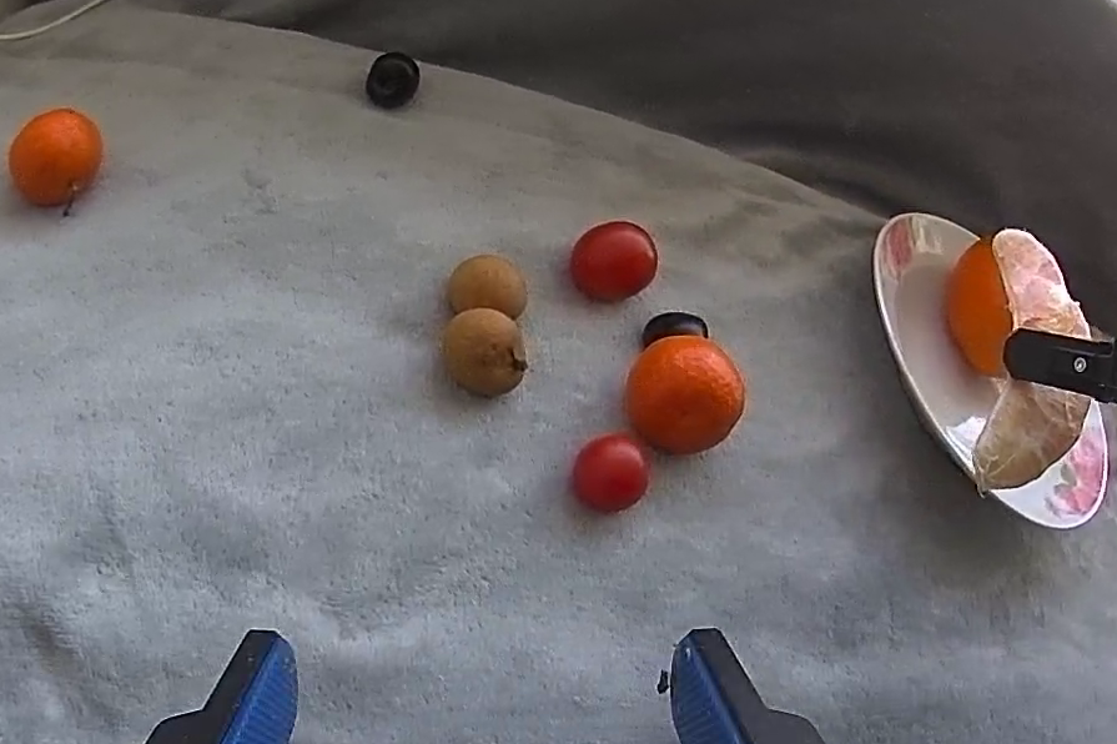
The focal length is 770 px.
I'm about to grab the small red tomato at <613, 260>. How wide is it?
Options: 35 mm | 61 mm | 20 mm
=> 35 mm
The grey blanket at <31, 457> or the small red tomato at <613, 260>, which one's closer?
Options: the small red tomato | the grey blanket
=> the grey blanket
